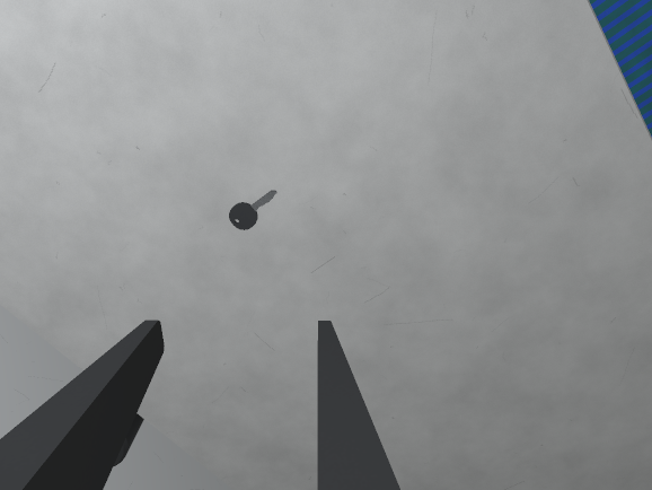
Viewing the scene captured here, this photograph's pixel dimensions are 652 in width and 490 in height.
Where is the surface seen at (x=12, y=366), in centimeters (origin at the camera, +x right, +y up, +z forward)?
(-46.8, -18.0, 61.6)

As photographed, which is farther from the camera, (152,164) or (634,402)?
(634,402)

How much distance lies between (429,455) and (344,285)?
0.24m

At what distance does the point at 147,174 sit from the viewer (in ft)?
1.10

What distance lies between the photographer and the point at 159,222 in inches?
13.86

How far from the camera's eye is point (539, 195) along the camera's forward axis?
34.2 centimetres

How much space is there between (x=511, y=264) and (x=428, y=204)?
9.7 centimetres

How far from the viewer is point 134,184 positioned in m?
0.34

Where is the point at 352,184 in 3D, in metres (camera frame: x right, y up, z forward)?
(0.021, 0.050, 0.338)

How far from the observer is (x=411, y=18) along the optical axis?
0.942 ft

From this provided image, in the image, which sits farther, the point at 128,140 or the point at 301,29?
the point at 128,140

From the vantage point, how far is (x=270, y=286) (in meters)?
0.38

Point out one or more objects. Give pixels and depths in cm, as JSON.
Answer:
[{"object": "key", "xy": [248, 211], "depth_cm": 34.4}]

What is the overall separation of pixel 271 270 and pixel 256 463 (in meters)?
0.25

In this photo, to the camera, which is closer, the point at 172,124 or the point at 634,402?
the point at 172,124

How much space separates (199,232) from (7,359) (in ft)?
1.59

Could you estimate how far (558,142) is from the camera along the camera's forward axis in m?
0.32

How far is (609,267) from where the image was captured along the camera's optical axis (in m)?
0.37
